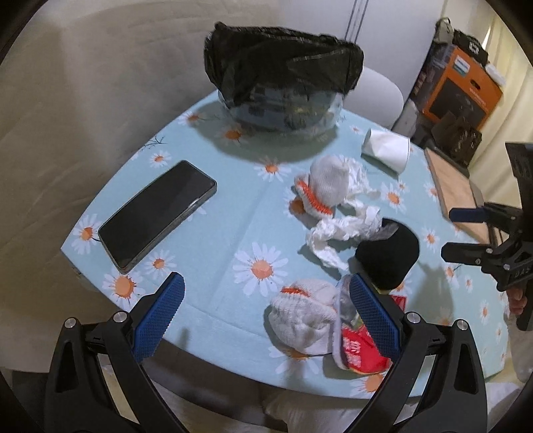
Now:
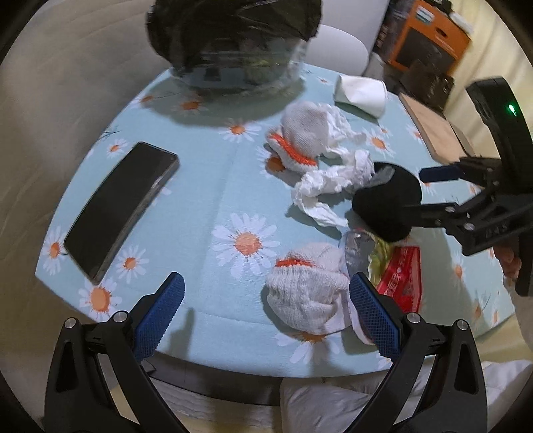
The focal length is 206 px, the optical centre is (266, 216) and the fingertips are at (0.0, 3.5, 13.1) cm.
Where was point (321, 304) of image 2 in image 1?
[311, 328]
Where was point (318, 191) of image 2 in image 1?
[328, 237]
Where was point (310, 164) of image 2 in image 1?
[327, 212]
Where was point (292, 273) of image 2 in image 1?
[292, 299]
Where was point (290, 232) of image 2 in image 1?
[298, 267]
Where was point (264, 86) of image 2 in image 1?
[301, 130]
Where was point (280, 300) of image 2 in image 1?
[279, 319]
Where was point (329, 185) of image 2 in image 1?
[338, 233]
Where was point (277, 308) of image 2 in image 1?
[275, 325]
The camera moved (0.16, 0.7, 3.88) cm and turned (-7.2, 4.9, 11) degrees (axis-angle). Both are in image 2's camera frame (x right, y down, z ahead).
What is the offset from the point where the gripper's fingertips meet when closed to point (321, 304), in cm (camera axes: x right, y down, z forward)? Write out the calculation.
In image 1: (311, 328)
Lens distortion: too large to triangulate
Depth by eye ≈ 12.7 cm
Right of the camera ≈ 3.8 cm
Down from the camera ≈ 6.0 cm
Offset = (right, down, depth) - fingertips = (3.8, 6.0, 12.7) - (0.0, 3.5, 13.1) = (3.8, 2.5, -0.4) cm
Between the fingers? no
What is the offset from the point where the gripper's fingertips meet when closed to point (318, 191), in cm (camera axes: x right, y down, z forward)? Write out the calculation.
In image 1: (328, 237)
Lens distortion: too large to triangulate
Depth by eye ≈ 18.6 cm
Right of the camera ≈ 4.8 cm
Down from the camera ≈ -2.4 cm
Offset = (right, down, depth) - fingertips = (4.8, -2.4, 18.6) - (0.0, 3.5, 13.1) = (4.8, -5.9, 5.5) cm
Between the fingers? no
